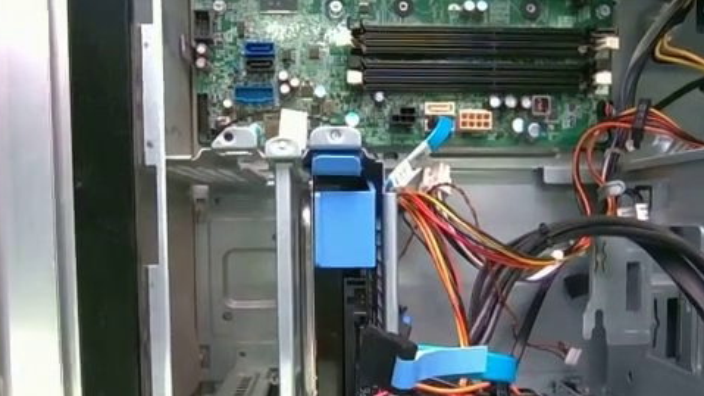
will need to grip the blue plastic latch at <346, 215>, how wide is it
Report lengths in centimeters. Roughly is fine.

2 cm

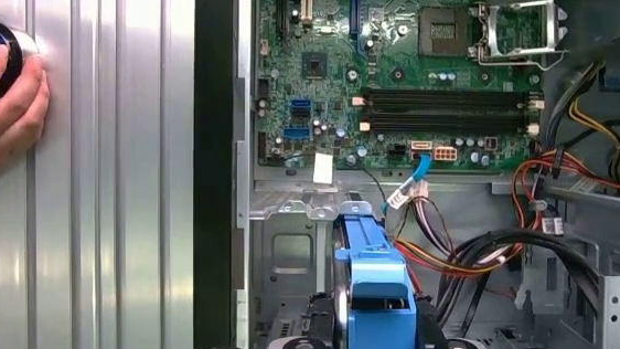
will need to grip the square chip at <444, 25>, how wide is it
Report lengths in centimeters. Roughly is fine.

4 cm

